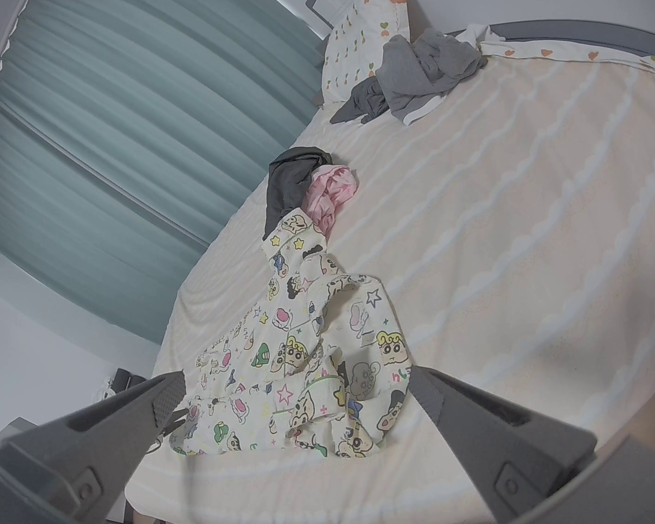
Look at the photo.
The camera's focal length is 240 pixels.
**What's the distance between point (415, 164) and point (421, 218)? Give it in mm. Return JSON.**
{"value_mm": 130}

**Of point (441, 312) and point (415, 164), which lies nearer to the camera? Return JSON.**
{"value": "point (441, 312)"}

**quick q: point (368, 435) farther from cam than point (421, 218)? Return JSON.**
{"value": false}

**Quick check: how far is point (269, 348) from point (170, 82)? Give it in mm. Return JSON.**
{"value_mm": 1668}

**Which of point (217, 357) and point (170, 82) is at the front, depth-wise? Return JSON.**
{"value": "point (217, 357)"}

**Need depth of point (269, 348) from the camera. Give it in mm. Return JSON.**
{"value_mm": 417}

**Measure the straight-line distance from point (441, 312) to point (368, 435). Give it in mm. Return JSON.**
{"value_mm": 145}

